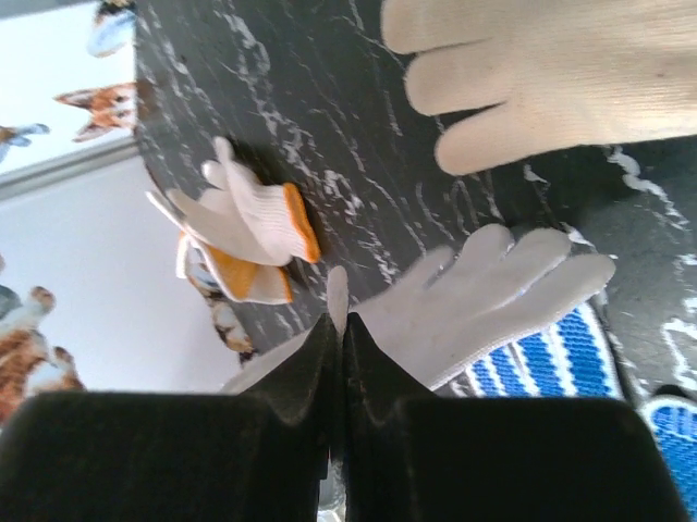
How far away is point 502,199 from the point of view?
0.220 meters

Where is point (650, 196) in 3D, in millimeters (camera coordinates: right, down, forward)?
(118, -27, 166)

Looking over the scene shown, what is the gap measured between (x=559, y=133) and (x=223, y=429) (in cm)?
18.7

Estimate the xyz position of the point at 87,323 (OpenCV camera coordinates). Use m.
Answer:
(-0.459, 0.102, 0.742)

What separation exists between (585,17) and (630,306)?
123mm

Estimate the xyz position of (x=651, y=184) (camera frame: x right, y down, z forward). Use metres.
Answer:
(0.117, -0.032, 0.163)

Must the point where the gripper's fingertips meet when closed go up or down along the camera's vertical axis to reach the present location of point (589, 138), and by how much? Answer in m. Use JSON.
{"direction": "up", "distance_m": 0.070}

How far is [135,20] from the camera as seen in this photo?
50.2 cm

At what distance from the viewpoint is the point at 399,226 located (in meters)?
0.297

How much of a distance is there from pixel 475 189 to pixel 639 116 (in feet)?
0.294

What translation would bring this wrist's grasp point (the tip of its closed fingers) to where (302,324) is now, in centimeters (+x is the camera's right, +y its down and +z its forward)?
(-5.7, 5.5, 39.2)

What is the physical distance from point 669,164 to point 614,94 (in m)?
0.033

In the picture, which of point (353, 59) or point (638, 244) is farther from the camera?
point (353, 59)

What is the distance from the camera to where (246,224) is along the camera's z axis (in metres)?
0.470

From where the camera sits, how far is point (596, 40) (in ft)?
0.493

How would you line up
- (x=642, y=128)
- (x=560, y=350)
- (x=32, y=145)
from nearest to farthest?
(x=642, y=128) → (x=560, y=350) → (x=32, y=145)

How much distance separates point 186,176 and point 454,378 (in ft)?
1.626

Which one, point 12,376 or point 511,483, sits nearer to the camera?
point 511,483

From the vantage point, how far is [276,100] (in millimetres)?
345

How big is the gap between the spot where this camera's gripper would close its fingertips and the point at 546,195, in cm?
12.0

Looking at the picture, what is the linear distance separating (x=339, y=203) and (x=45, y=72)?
0.487 m

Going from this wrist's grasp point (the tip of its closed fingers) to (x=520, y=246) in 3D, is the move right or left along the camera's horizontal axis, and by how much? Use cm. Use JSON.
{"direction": "right", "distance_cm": 8.6}

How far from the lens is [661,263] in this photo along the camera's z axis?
174 millimetres

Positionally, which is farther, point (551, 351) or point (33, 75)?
point (33, 75)

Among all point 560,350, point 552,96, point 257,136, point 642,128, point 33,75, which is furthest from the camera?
point 33,75

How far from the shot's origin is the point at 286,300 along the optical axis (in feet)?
1.596

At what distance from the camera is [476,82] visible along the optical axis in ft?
0.643
